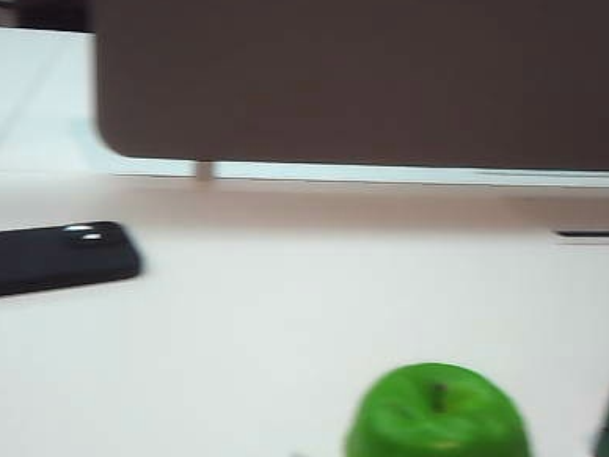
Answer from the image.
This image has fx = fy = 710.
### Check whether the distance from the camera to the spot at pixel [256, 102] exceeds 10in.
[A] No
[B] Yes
B

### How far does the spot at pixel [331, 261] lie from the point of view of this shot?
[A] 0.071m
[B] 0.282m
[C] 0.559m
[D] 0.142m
C

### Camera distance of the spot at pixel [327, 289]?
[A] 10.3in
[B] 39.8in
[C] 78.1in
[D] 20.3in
D

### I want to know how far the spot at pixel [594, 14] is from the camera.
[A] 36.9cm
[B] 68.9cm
B

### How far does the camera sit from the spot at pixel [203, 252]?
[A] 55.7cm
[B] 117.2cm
A

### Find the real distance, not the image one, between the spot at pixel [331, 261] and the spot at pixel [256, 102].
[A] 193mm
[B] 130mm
A

